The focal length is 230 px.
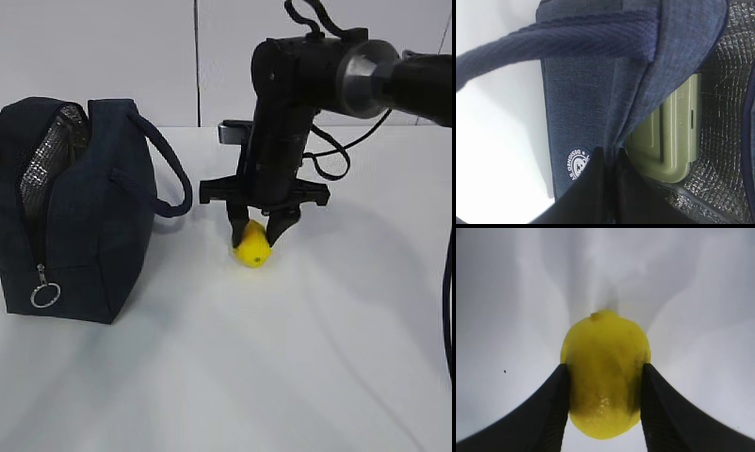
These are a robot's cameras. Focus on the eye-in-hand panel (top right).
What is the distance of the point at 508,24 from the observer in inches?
8.65

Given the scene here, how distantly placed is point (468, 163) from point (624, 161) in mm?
183

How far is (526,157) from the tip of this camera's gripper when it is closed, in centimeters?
15.7

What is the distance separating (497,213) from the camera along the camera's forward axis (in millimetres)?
240

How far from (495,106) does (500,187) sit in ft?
0.280

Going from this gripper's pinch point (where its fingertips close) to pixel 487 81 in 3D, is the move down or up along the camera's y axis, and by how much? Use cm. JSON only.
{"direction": "up", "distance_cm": 5.7}

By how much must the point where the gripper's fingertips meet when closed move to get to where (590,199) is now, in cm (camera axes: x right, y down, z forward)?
(-0.8, -0.5, -4.7)

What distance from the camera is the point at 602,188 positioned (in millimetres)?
81

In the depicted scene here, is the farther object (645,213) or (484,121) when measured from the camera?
(484,121)

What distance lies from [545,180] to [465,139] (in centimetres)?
9.7

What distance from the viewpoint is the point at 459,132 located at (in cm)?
21.0

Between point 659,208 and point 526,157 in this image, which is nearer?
point 659,208

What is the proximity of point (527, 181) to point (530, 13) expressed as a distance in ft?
0.578

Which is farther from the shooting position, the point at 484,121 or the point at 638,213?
the point at 484,121

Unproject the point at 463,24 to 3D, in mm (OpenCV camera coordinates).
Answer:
(-122, -69, 199)

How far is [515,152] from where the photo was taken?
0.790 ft

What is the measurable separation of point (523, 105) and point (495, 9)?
9.3 cm

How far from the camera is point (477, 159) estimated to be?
0.727ft

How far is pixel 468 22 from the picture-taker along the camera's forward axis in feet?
0.657

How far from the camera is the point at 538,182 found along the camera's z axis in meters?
0.260

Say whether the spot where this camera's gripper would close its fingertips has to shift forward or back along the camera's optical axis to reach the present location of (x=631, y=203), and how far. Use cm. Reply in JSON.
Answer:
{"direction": "back", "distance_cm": 4.9}

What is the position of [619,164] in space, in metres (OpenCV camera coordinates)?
(0.006, 0.026, 0.097)

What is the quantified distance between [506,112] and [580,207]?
0.612 ft

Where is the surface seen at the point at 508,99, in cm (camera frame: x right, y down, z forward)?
(-9.6, -0.4, 22.9)

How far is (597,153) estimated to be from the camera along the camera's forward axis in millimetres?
109
